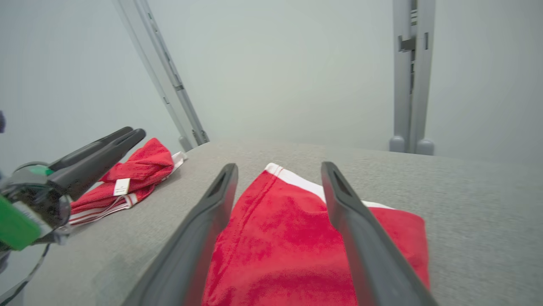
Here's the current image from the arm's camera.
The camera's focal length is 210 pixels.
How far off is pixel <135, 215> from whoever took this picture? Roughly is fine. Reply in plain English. In this image, the depth of pixel <135, 215> is roughly 37 centimeters.
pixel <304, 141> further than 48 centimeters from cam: Yes
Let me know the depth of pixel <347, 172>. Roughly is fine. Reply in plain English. The picture puts pixel <347, 172> at a depth of 31 centimeters.
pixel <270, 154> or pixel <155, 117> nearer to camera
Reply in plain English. Comparing pixel <270, 154> with pixel <155, 117>, the nearer to the camera is pixel <270, 154>.
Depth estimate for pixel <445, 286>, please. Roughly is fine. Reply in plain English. The camera sees pixel <445, 286> at a depth of 16 centimeters.
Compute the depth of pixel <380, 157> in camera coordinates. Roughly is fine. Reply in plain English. The camera depth at pixel <380, 157> is 34 centimeters.
